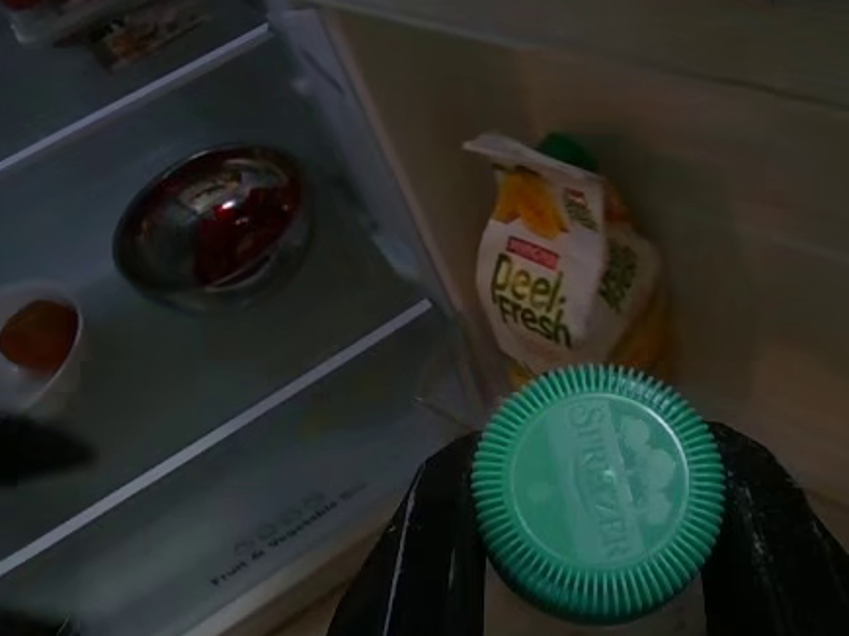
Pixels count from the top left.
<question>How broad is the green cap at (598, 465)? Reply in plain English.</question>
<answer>Approximately 2.8 centimetres.</answer>
